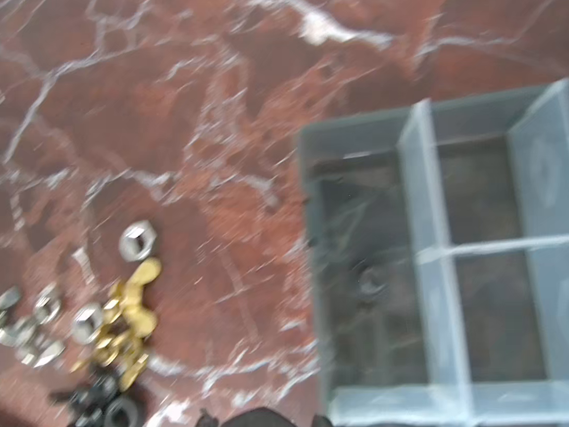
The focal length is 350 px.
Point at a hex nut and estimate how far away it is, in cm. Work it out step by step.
Pixel: (138, 238)
Edges: (119, 252), (155, 231)
Apparent size = sqrt((155 - 119)**2 + (252 - 231)**2) = 42 px
Real size ~ 3.0 cm
Distance from the camera = focal length * real size / apparent size = 350 * 3.0 / 42 = 25.0 cm
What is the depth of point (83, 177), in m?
0.28
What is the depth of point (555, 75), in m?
0.23
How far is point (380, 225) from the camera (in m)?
0.23
